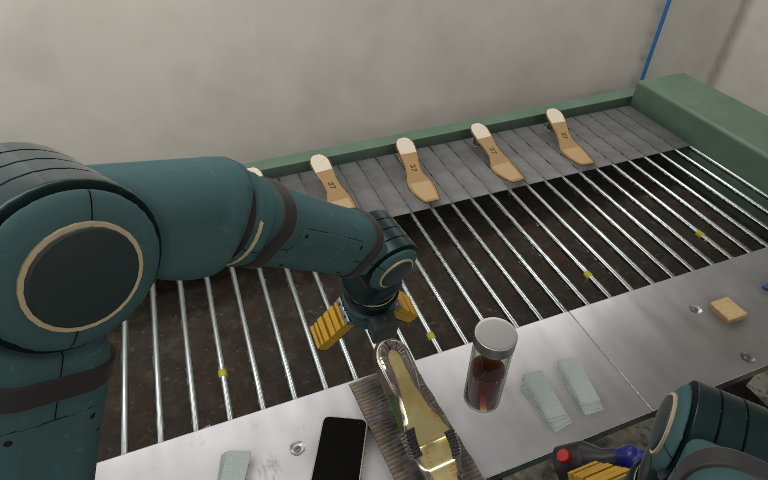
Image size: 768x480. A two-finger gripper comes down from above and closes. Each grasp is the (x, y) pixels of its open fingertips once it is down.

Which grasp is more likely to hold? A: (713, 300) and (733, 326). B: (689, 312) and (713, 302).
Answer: A

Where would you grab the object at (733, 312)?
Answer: [[704, 303], [747, 323]]

